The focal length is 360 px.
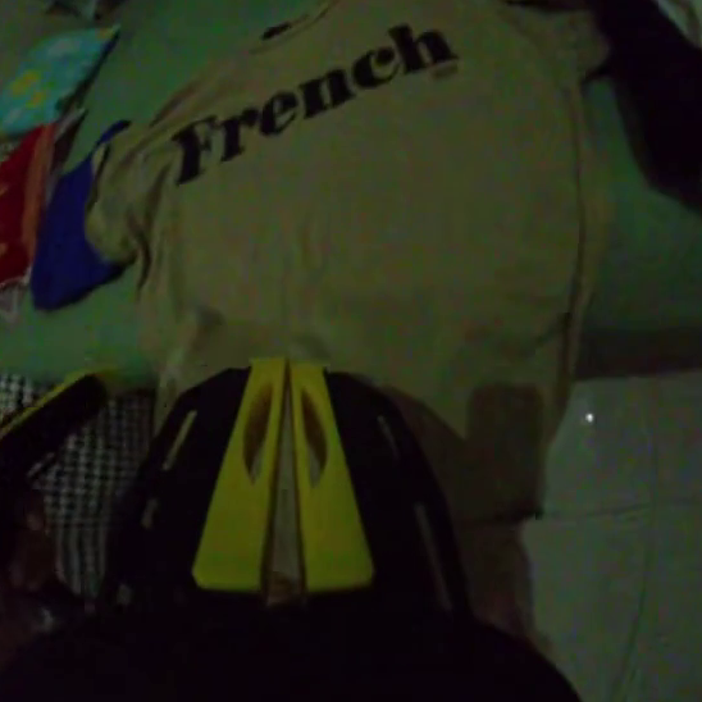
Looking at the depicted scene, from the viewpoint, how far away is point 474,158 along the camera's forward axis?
32.1 cm

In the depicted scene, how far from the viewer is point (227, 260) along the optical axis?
42.6 centimetres

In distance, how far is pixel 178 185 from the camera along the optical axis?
0.489 meters

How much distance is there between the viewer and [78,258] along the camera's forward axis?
1.825ft

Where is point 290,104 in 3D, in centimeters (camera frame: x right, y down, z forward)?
(-7.1, -34.1, 43.2)

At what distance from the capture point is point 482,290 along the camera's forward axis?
0.311 m

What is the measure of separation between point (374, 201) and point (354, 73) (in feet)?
0.691

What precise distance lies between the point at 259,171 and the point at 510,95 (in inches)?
12.27

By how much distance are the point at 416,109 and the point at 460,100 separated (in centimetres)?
4.9

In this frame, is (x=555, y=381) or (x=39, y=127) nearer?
(x=555, y=381)

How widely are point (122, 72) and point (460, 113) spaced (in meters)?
1.110

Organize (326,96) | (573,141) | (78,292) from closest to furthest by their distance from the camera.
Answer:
(573,141)
(326,96)
(78,292)

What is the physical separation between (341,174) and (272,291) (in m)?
0.152

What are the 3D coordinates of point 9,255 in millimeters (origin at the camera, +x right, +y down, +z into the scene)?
(-909, -287, 679)

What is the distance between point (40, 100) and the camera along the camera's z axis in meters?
0.780

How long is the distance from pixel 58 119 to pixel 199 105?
83.5cm

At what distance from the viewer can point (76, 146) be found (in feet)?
2.590

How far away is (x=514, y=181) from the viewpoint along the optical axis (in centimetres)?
30.4

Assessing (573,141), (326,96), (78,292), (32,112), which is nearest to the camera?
(573,141)

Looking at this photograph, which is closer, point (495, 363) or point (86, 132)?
point (495, 363)

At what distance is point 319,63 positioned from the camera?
1.402 feet

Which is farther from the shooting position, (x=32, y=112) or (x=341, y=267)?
(x=32, y=112)

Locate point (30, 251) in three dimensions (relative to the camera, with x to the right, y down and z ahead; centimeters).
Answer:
(-84.4, -29.1, 70.2)
